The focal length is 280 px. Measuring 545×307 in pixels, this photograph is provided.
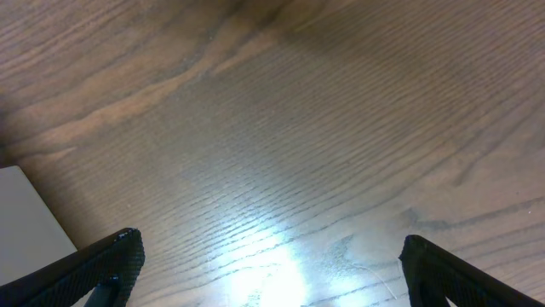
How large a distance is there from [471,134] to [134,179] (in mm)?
295

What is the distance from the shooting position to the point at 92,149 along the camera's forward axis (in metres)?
0.244

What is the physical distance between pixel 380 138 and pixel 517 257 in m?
0.170

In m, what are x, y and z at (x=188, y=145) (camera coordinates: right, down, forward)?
(-0.071, -0.006, 0.241)

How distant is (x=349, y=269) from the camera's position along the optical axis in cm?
25.6

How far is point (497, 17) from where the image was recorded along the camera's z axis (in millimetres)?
217

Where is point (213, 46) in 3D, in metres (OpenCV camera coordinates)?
(-0.047, -0.087, 0.227)

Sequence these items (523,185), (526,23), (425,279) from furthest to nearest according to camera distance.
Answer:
(523,185) → (526,23) → (425,279)

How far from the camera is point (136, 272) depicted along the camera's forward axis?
0.095 meters

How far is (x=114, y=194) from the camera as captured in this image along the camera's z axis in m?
0.251

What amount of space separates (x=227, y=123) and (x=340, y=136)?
0.097 meters

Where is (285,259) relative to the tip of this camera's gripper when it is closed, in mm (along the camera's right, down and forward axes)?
(15, 65, 161)

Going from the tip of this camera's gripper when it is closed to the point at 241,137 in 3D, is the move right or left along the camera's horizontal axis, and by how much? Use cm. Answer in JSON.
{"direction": "left", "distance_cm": 2.4}

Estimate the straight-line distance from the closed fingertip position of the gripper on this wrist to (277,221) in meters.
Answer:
0.158

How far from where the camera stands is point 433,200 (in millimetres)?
243

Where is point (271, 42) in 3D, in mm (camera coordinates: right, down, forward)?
(1, -90, 225)

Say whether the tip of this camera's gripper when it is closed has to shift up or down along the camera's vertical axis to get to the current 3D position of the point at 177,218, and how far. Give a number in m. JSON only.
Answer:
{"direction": "down", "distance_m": 0.026}

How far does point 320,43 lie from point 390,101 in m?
0.075

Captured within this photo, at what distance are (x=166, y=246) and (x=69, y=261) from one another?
20.0cm

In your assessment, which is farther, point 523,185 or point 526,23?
point 523,185

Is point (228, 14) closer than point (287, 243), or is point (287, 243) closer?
point (228, 14)

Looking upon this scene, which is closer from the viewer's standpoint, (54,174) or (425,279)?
(425,279)

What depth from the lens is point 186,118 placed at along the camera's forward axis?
238 millimetres

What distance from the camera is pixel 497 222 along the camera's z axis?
244 millimetres

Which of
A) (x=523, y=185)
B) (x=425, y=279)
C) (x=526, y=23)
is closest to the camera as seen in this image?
(x=425, y=279)

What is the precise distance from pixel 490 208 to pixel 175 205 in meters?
0.281

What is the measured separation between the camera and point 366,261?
25.4cm
